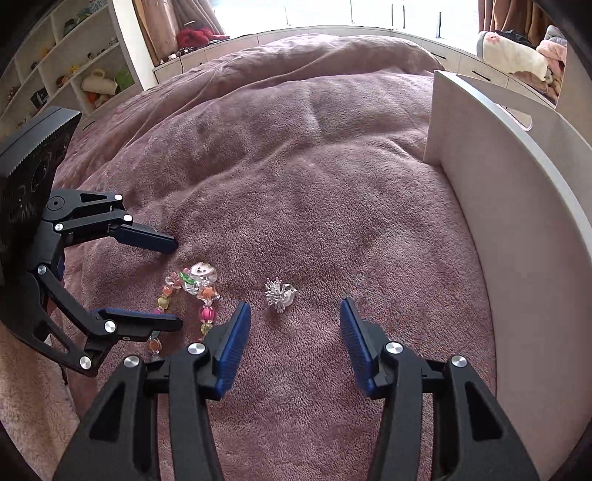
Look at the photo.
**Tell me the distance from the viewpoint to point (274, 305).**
That's 13.4 cm.

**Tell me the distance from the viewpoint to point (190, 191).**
That's 19.3 cm.

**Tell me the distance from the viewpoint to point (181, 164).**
That's 20.8 cm.

